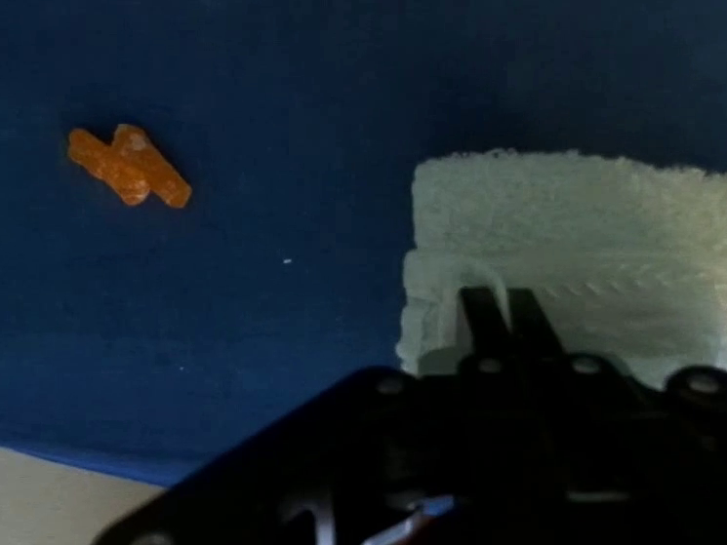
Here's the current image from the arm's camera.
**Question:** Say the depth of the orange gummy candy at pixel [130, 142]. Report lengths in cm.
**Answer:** ~22.5 cm

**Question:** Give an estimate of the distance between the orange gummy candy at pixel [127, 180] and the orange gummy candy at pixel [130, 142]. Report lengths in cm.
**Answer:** ~1.2 cm

